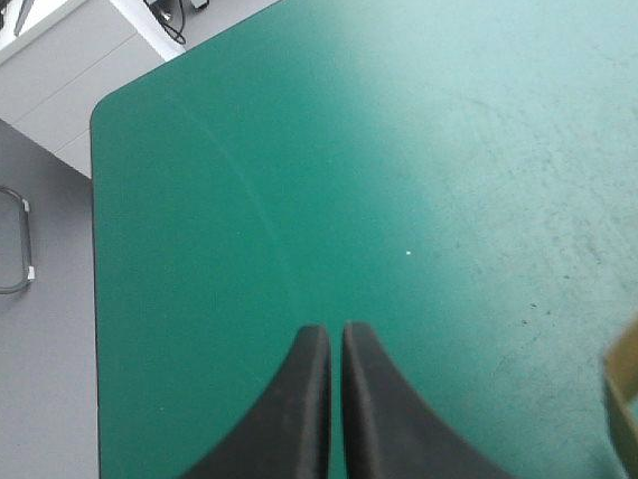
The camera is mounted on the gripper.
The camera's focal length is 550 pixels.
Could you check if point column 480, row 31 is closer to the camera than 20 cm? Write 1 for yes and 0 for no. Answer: 0
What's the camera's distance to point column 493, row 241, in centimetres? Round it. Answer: The depth is 35 cm.
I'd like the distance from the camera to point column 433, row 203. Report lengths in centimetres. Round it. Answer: It's 37 cm away.
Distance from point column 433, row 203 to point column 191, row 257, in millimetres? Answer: Straight line: 186 mm.
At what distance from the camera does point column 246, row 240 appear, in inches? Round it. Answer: That's 16 in.
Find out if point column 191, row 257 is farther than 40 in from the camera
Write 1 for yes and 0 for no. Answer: 0
